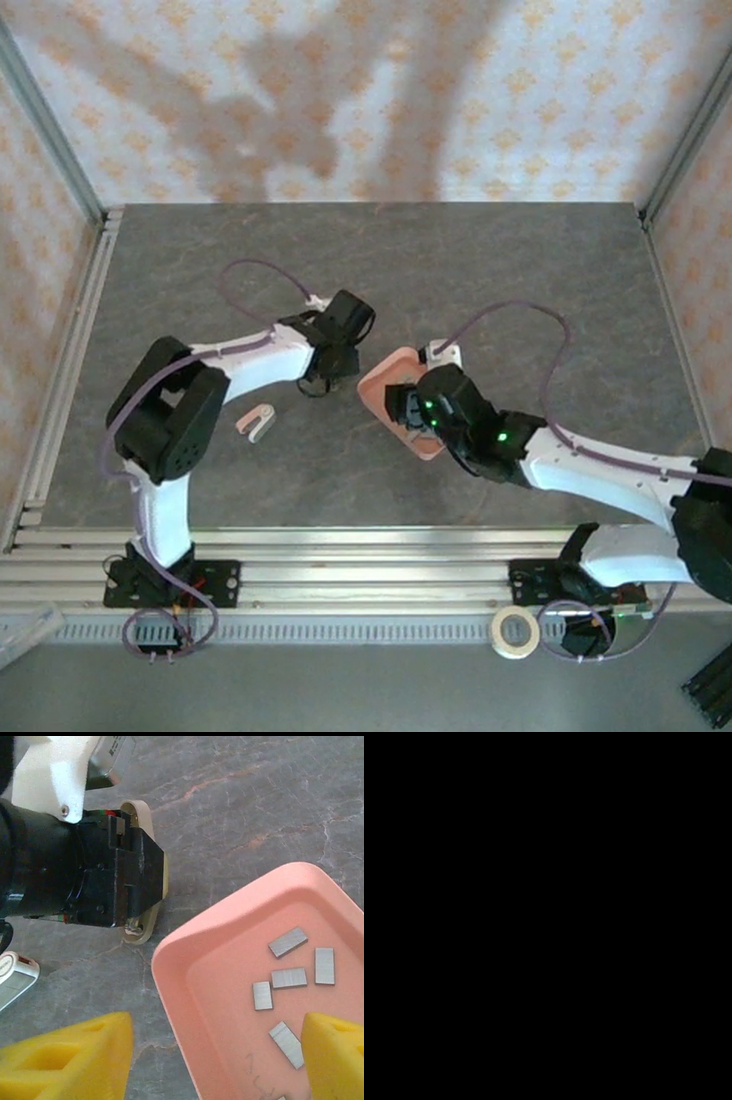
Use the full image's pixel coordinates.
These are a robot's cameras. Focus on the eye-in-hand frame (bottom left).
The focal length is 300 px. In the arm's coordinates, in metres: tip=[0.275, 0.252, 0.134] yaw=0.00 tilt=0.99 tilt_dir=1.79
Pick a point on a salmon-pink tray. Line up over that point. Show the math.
Salmon-pink tray: pixel (192, 987)
Spot straight below the gripper: (275, 1052)
Offset right in the image ~ -0.059 m
Offset up in the image ~ 0.047 m
Image right, in the arm's axes = (cos(yaw), sin(yaw)) = (cos(0.00), sin(0.00)) = (1.000, 0.000)
Image up, in the arm's axes = (-sin(yaw), cos(yaw)) = (0.000, 1.000)
Move = offset right * image right + offset up * image up = -0.059 * (1.000, 0.000) + 0.047 * (0.000, 1.000) = (-0.059, 0.047) m
Goal = tip + move = (0.275, 0.252) + (-0.059, 0.047) = (0.216, 0.299) m
Distance to move = sqrt((-0.059)**2 + 0.047**2) = 0.075 m
Lined up already (within 0.02 m)? 0.075 >= 0.02, so no
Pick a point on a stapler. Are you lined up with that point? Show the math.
Stapler: pixel (143, 928)
Spot straight below the gripper: (275, 1052)
Offset right in the image ~ -0.099 m
Offset up in the image ~ 0.098 m
Image right, in the arm's axes = (cos(yaw), sin(yaw)) = (cos(0.00), sin(0.00)) = (1.000, 0.000)
Image up, in the arm's axes = (-sin(yaw), cos(yaw)) = (0.000, 1.000)
Move = offset right * image right + offset up * image up = -0.099 * (1.000, 0.000) + 0.098 * (0.000, 1.000) = (-0.099, 0.098) m
Goal = tip + move = (0.275, 0.252) + (-0.099, 0.098) = (0.176, 0.350) m
Distance to move = sqrt((-0.099)**2 + 0.098**2) = 0.139 m
Lined up (within 0.02 m)? 0.139 >= 0.02, so no
